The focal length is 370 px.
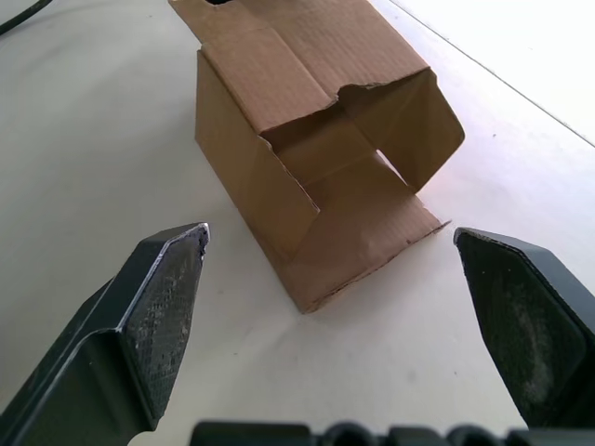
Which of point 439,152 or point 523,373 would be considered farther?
point 439,152

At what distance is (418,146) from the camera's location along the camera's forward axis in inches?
7.85

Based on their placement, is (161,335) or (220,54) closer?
(161,335)

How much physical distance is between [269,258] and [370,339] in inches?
2.44

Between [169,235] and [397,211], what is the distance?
0.154 m

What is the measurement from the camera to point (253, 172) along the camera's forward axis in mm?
164

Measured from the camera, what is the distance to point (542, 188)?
22.7cm

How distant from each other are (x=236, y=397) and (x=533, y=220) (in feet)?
0.631

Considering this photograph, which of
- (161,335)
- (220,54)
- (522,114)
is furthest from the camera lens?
(522,114)

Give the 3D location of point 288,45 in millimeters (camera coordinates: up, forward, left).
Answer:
(83, 169, 5)

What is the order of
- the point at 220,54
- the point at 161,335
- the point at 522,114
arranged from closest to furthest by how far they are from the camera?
1. the point at 161,335
2. the point at 220,54
3. the point at 522,114

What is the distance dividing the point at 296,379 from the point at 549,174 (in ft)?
0.682

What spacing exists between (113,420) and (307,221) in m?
0.101

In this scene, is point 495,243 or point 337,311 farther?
point 337,311

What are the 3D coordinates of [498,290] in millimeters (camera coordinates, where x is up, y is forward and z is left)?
(-15, 80, -44)

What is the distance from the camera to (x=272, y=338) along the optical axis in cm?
16.5

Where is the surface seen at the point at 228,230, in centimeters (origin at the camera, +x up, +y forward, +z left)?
(-0.4, 18.9, 3.7)

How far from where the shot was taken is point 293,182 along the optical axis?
14.4 centimetres

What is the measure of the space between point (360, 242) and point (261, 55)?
0.105 m

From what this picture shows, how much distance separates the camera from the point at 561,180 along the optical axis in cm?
23.3

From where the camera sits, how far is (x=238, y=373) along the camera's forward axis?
156 mm

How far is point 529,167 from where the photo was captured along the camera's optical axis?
235 millimetres

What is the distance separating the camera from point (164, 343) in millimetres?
72
